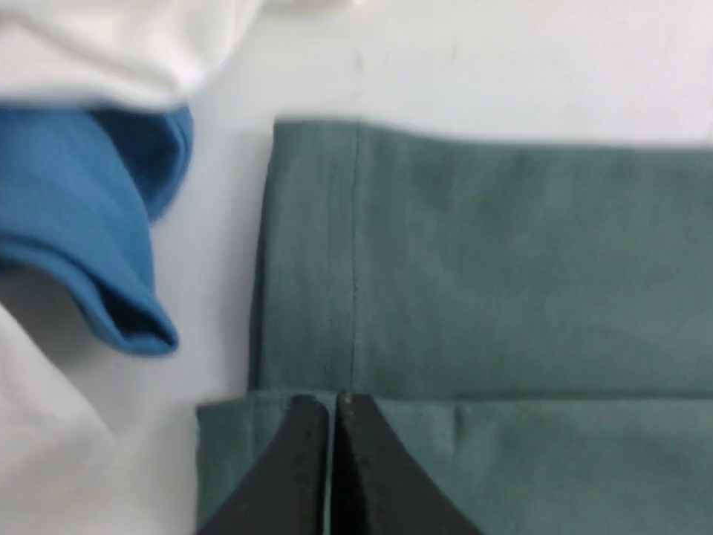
<question>Depth estimate for point (260, 331), please.</question>
<answer>Estimated at 15.6 centimeters.</answer>
<question>Estimate the distance from the camera to point (5, 290).</question>
<answer>Approximately 15.6 centimeters.</answer>
<question>Where in the image do you see a blue cloth, and how far from the camera (in centimetres)? Answer 'unknown' if you can't see it.</question>
<answer>(53, 200), 13.0 centimeters</answer>
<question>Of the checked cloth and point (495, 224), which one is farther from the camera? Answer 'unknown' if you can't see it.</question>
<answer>unknown</answer>
